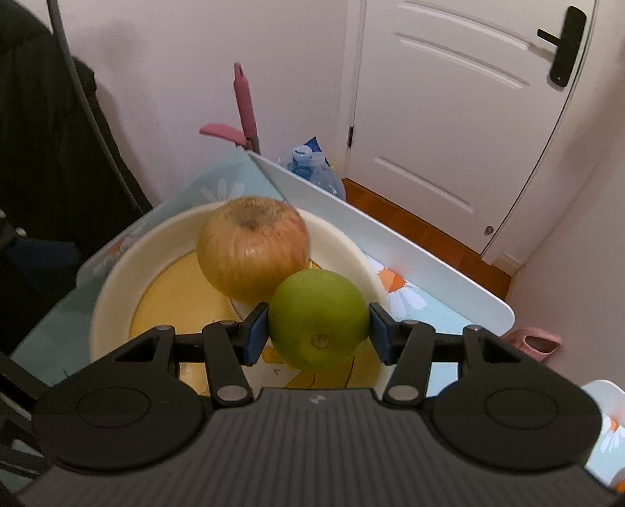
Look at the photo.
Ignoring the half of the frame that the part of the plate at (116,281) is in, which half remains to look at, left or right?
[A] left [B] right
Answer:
[B]
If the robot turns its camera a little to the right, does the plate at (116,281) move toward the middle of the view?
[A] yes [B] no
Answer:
[B]
